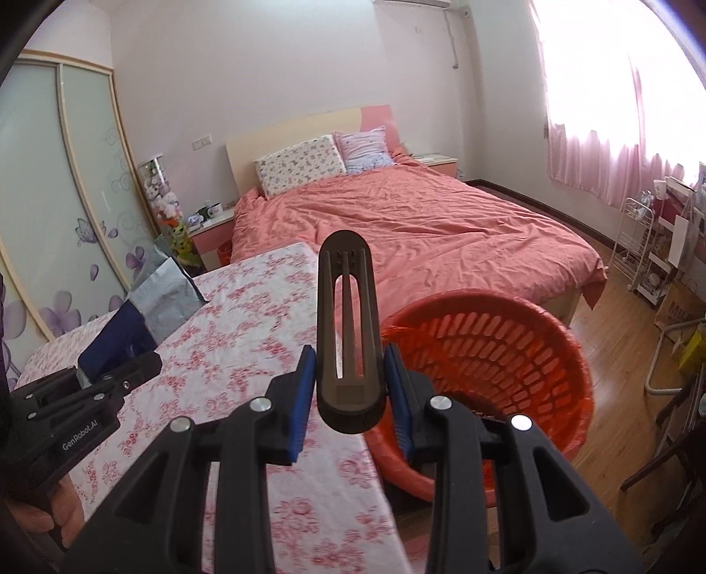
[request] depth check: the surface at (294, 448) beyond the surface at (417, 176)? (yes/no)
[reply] No
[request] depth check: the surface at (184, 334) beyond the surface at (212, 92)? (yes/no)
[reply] No
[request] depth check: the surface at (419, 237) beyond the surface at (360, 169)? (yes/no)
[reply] No
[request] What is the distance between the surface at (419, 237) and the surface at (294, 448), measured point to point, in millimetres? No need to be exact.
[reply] Approximately 1068 mm
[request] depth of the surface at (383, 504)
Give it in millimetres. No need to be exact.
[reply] Approximately 166 mm
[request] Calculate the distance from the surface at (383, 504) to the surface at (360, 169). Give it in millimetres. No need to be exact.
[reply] Approximately 2206 mm
